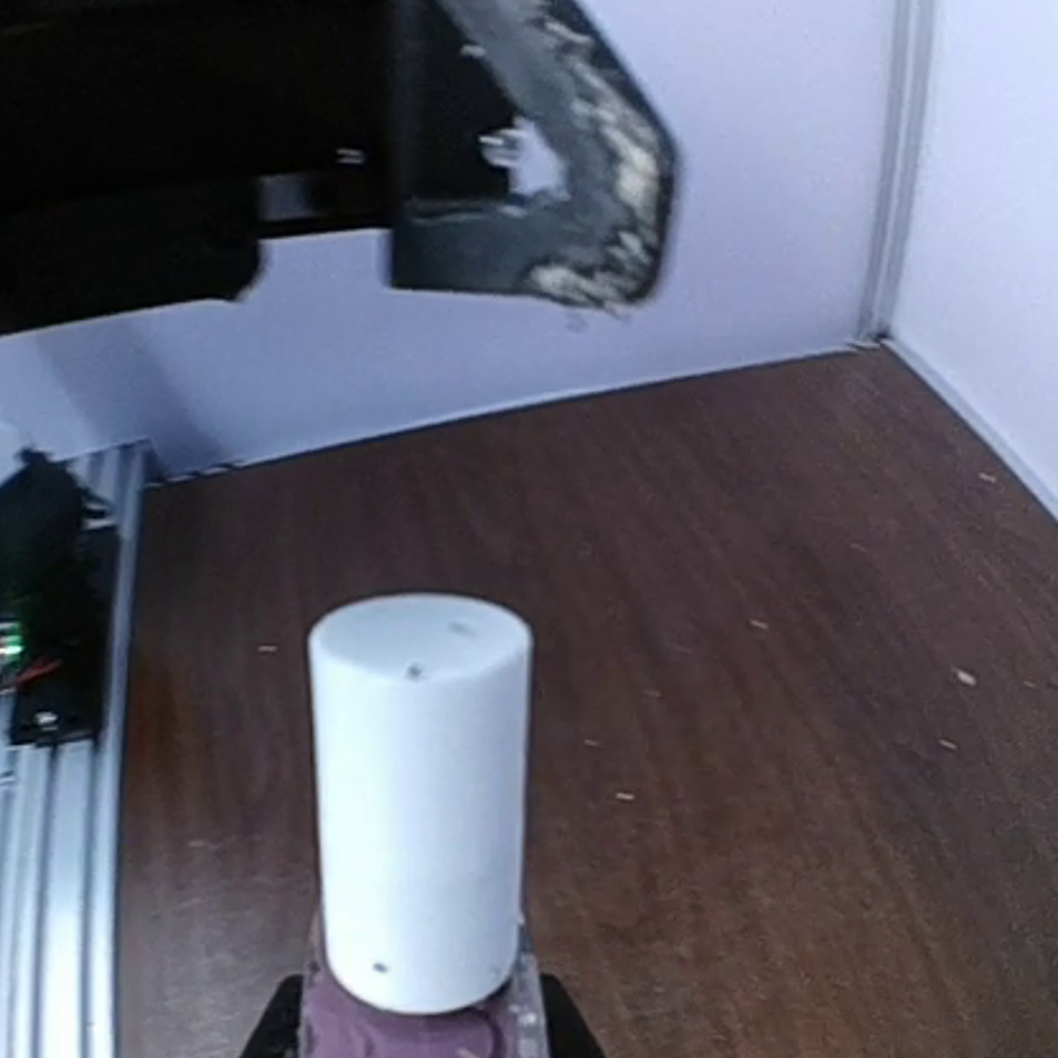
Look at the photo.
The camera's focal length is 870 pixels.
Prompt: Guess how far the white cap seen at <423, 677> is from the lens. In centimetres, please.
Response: That's 5.4 cm.

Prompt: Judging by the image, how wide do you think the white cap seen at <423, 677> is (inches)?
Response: 0.6 in

